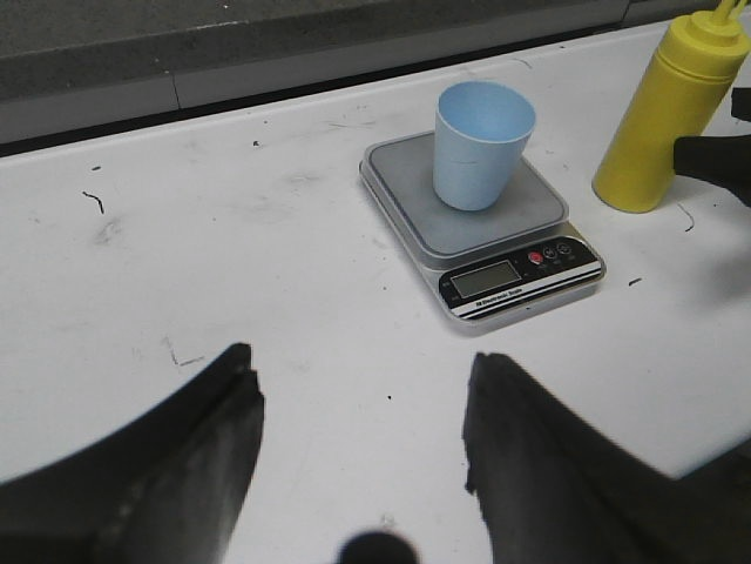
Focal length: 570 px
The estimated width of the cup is 6.7 centimetres.
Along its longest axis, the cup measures 10.1 centimetres.
